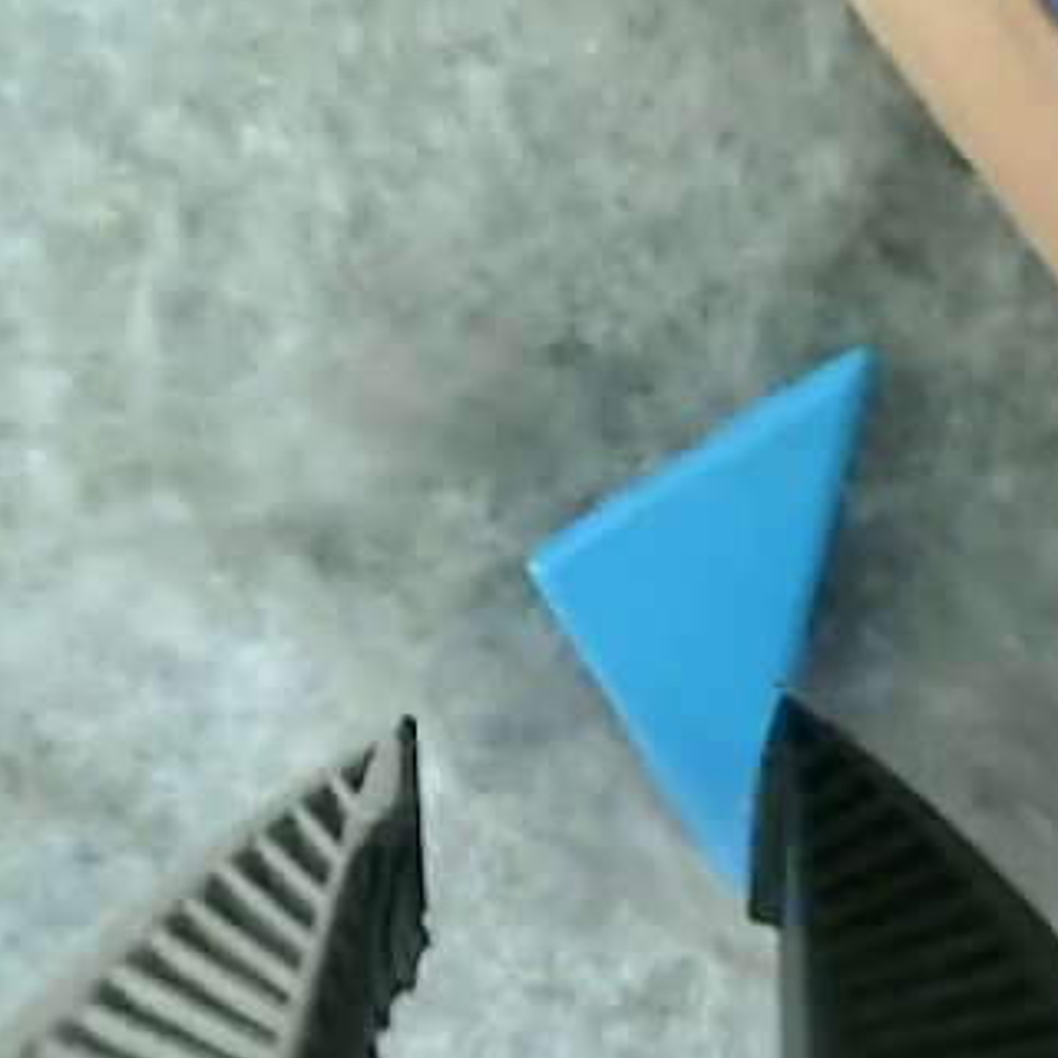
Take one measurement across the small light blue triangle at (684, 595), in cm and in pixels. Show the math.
Physical size ≈ 2.5 cm
Edges: (530, 559), (807, 625)
Size in pixels = √((807 − 530)² + (625 − 559)²) = 285 px
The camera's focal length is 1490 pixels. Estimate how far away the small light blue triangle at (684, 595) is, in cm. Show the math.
Depth = focal length × physical size ÷ size in pixels = 1490 × 2.5 ÷ 285 = 13.1 cm
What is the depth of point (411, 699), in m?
0.145
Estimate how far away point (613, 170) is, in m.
0.134
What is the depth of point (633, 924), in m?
0.145
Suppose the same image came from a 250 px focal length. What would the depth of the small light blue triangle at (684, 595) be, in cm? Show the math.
Depth = focal length × physical size ÷ size in pixels = 250 × 2.5 ÷ 285 = 2.2 cm
